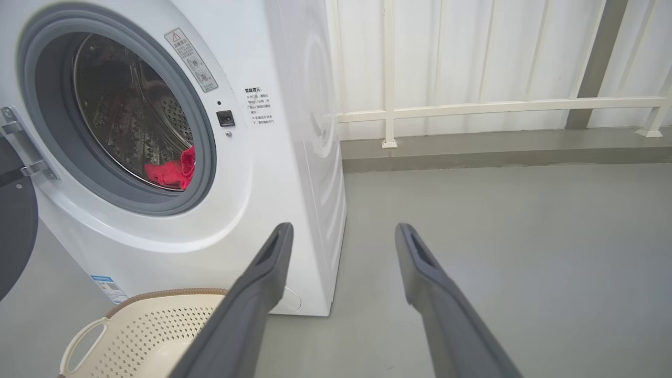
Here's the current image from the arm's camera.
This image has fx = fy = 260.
Operator: How far is the surface at column 102, row 171 from where the picture was taken?
a. 47 cm
b. 175 cm
c. 90 cm
d. 338 cm
Robot: a
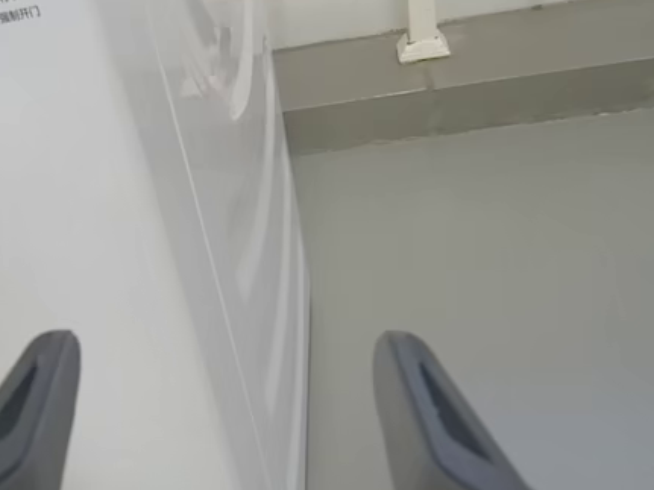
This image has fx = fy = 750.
Operator: How far is the surface at column 317, row 225 from where the picture was taken?
a. 87 cm
b. 173 cm
Robot: a
